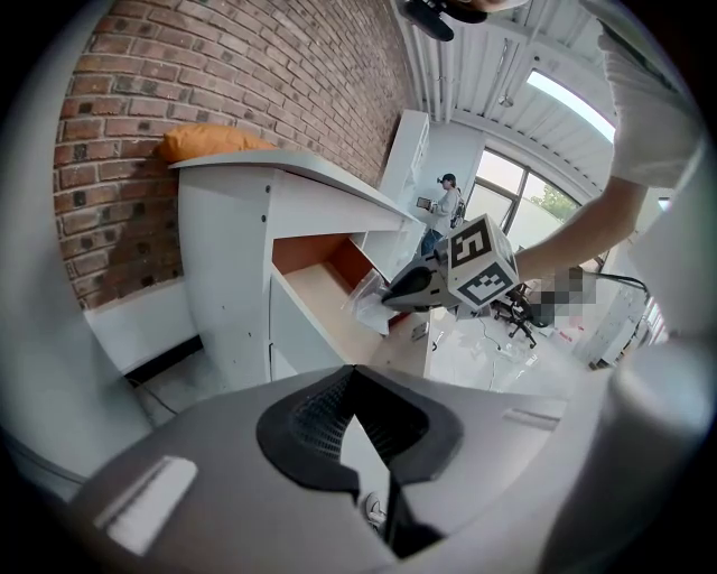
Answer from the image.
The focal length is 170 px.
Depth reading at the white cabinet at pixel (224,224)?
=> It's roughly 0.207 metres from the lens.
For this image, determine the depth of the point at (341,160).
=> It's roughly 1.025 metres from the lens.
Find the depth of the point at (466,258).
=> Roughly 0.164 metres.
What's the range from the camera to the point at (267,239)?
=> It's about 0.179 metres away.
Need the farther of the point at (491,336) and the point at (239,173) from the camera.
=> The more distant is the point at (491,336).
